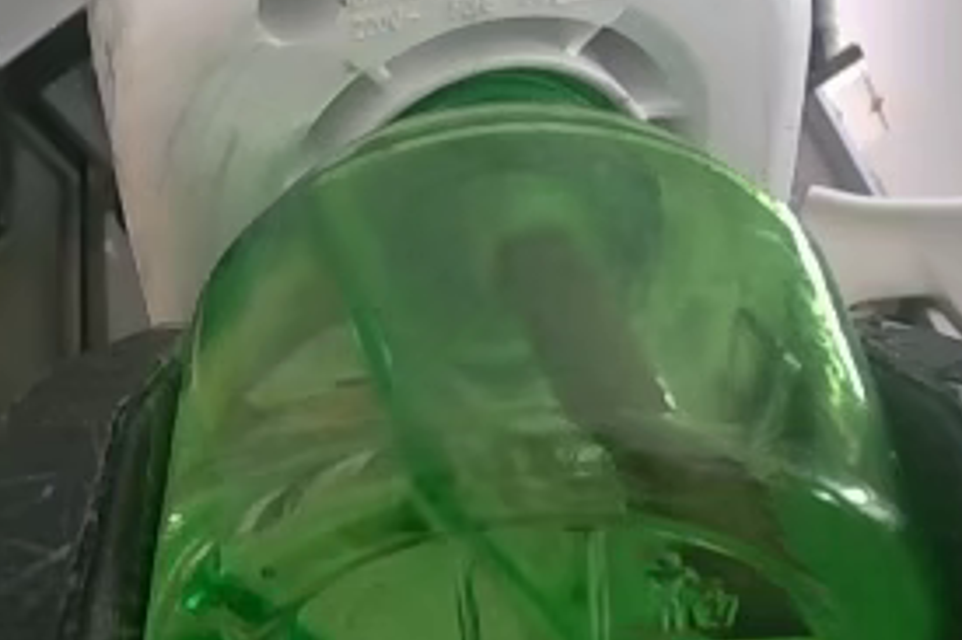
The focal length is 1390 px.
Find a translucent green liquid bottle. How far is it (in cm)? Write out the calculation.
Location: (543, 585)
Edge pixels: (151, 595), (869, 386)
Apparent size = √((869 − 151)² + (595 − 386)²) = 748 px
True size ≈ 4.1 cm
Distance from the camera = focal length × true size / apparent size = 1390 × 4.1 / 748 = 7.6 cm
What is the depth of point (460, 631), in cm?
7.2
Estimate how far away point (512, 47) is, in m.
0.10
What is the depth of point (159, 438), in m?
0.08
